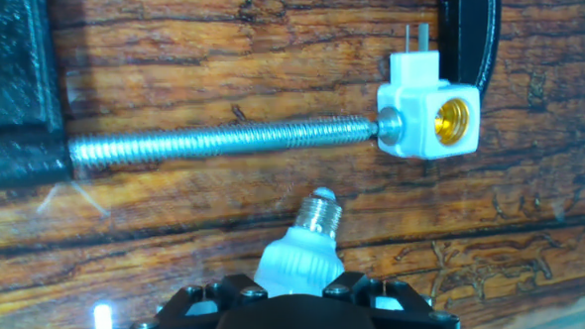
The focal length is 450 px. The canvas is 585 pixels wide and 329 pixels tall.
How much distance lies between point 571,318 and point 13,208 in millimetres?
454

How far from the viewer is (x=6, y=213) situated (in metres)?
0.217

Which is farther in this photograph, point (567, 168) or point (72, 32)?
point (567, 168)

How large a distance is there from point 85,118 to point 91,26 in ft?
0.143

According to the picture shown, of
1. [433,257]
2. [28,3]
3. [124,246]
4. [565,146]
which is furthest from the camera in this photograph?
[565,146]

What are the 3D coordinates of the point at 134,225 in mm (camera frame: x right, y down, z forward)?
(-84, 32, 241)

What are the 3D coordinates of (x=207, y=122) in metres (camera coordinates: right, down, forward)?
(-0.046, -0.023, 0.244)

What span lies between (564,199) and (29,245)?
0.388 m

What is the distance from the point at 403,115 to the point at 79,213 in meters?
0.183

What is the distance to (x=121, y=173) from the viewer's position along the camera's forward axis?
233 millimetres

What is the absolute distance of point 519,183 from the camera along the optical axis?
0.348 metres

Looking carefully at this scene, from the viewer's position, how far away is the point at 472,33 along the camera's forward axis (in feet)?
0.920

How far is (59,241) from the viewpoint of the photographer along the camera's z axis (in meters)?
0.229

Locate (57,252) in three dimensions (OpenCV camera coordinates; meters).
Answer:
(-0.118, 0.044, 0.229)

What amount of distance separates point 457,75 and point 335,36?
0.081 metres

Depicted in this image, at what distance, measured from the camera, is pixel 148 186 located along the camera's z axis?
24.0cm

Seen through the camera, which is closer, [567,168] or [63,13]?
[63,13]

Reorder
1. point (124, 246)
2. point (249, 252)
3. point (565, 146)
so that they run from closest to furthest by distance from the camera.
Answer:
1. point (124, 246)
2. point (249, 252)
3. point (565, 146)

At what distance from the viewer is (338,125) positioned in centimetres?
25.3

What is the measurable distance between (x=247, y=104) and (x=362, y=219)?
111 mm

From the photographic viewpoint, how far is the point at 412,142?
25.7 centimetres

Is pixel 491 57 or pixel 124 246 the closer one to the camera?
pixel 124 246

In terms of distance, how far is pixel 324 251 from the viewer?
0.220m
